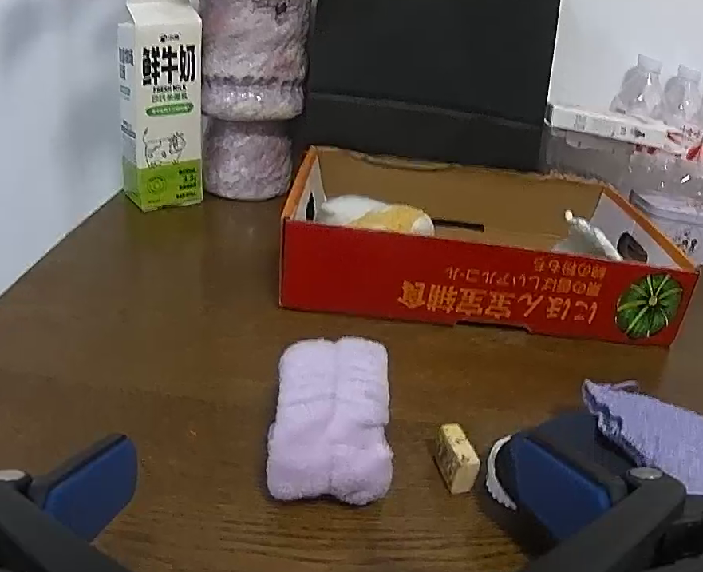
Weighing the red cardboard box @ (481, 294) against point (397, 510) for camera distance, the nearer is point (397, 510).
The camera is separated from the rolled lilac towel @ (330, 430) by 10 in.
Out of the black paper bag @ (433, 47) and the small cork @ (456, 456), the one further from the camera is the black paper bag.
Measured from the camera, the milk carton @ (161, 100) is 22 in away.
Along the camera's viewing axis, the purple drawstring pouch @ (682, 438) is 12 in out.
